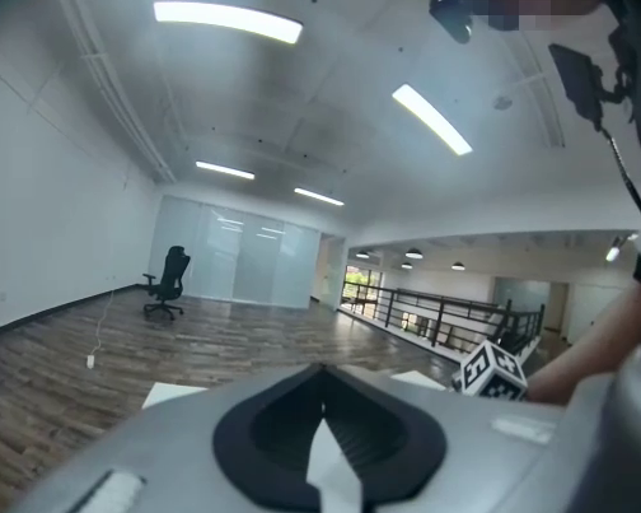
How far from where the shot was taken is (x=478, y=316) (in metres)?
3.104

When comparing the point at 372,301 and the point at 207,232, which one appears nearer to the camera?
the point at 207,232

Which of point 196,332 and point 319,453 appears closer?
point 319,453

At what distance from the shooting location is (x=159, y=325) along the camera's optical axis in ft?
6.565

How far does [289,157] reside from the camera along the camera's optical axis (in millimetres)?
3948

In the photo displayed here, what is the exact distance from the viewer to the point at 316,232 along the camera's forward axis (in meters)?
5.155

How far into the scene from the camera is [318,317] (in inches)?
167.15

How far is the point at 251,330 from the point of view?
8.807 feet

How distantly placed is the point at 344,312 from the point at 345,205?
9.927ft

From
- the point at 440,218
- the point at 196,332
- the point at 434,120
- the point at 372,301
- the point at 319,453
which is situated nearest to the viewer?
the point at 319,453

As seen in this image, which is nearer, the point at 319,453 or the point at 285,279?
the point at 319,453

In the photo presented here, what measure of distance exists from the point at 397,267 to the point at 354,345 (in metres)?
3.086

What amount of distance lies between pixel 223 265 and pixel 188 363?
3003mm

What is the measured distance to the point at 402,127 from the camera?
268.7cm

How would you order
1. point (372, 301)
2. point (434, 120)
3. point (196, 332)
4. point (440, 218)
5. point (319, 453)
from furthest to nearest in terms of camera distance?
point (372, 301) → point (440, 218) → point (196, 332) → point (434, 120) → point (319, 453)

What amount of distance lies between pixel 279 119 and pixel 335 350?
3.841 m

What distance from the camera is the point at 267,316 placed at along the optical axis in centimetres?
358.6

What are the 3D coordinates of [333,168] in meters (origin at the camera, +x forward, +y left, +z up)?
(4.172, -0.299, 1.978)

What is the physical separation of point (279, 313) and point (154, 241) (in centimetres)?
330.2

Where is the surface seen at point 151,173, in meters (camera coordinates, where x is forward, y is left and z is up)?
(3.201, 3.569, 1.855)

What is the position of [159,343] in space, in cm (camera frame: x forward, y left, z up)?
(160.8, 177.1, -91.3)

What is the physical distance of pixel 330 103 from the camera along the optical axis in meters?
2.545

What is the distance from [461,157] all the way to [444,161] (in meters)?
0.327
